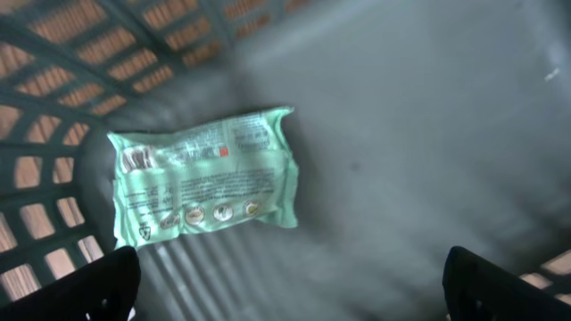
Q1. How far off is the spot at x=291, y=261 from the spot at x=505, y=163? [m]
A1. 0.172 meters

Q2. From the camera, how far is the spot at x=139, y=166? [m]
A2. 0.184 meters

Q3. Depth of the spot at x=290, y=132 from the viewer? [m]
A3. 0.209 meters

Q4. The spot at x=504, y=220 is how far from the camera? [m]
A4. 0.209 meters

